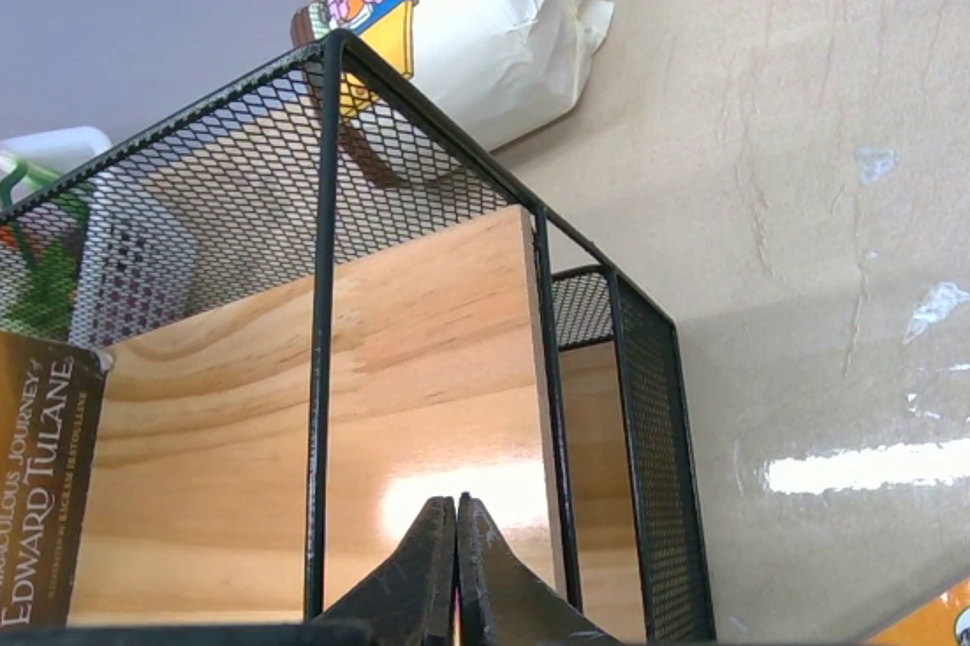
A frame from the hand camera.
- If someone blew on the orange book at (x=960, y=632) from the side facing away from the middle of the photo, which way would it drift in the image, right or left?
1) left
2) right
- 1
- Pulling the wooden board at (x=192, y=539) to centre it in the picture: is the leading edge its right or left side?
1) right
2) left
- 1
